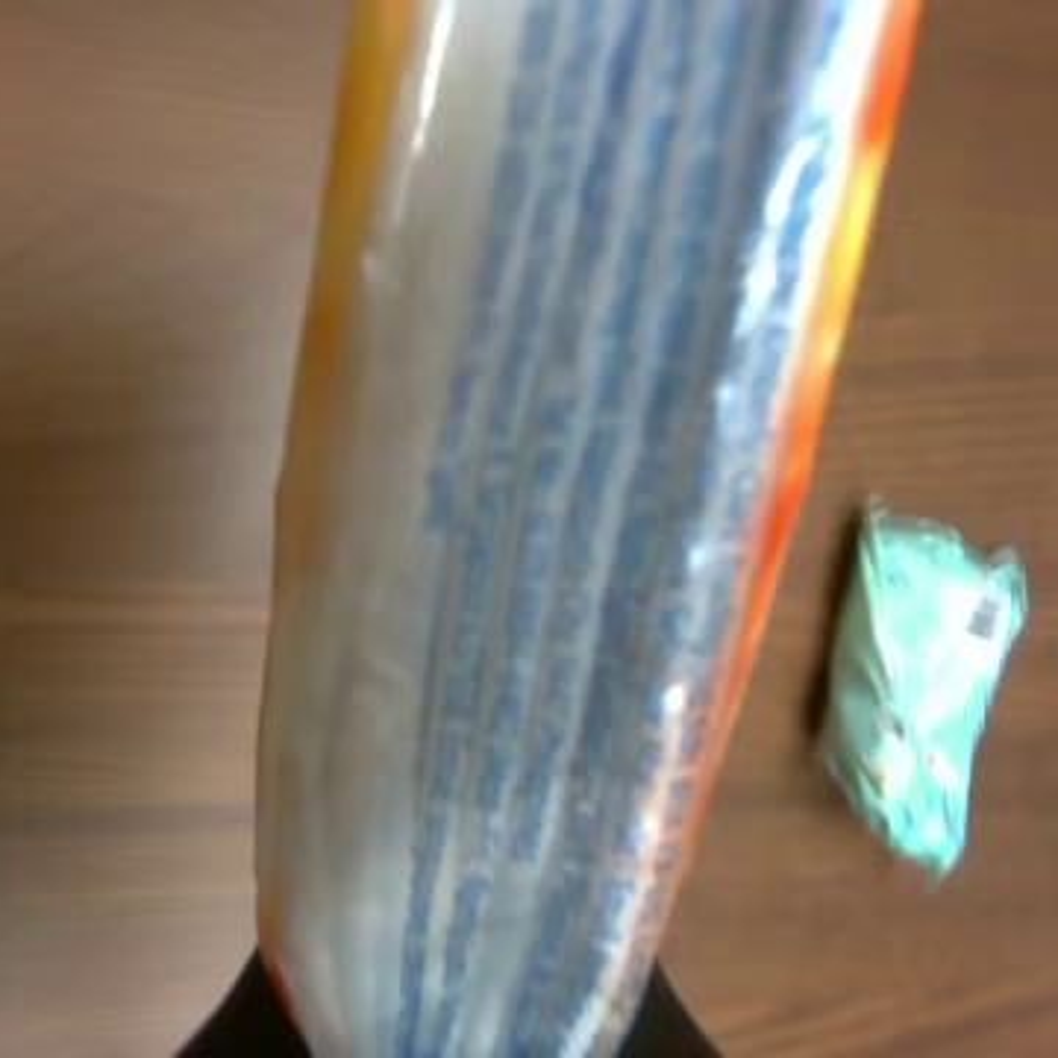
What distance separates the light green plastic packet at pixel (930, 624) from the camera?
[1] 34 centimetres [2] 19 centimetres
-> 1
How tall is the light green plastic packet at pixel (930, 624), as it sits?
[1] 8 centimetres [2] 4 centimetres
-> 2
